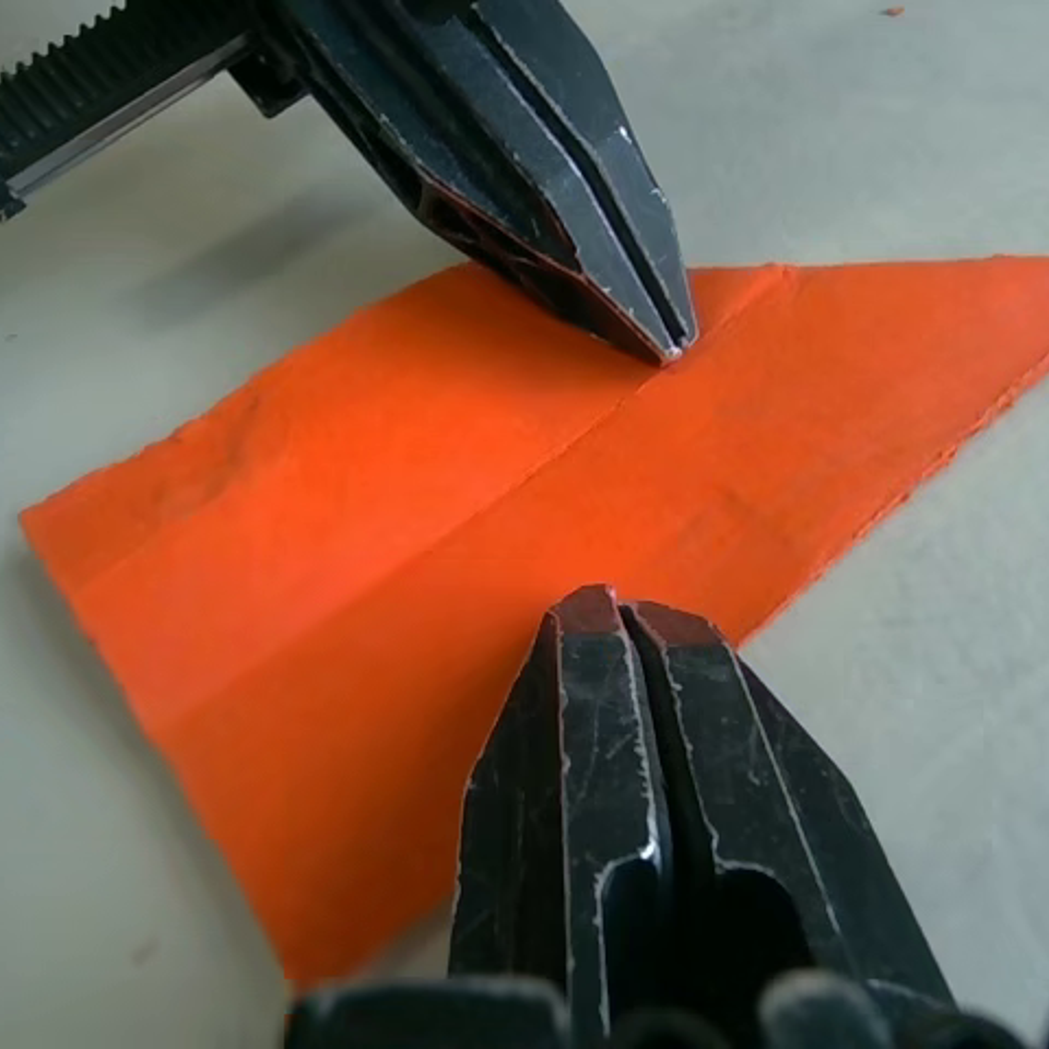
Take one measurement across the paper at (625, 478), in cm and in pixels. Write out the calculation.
Actual size ≈ 13.4 cm
Endpoints: (165, 754), (996, 258)
Size in the image = √((996 − 165)² + (754 − 258)²) = 968 px
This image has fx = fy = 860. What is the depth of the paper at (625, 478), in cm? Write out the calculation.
Depth = focal length × actual size ÷ size in the image = 860 × 13.4 ÷ 968 = 11.9 cm
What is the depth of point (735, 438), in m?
0.12
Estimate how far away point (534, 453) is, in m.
0.12
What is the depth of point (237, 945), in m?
0.09
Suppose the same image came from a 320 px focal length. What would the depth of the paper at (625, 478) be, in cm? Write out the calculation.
Depth = focal length × actual size ÷ size in the image = 320 × 13.4 ÷ 968 = 4.4 cm
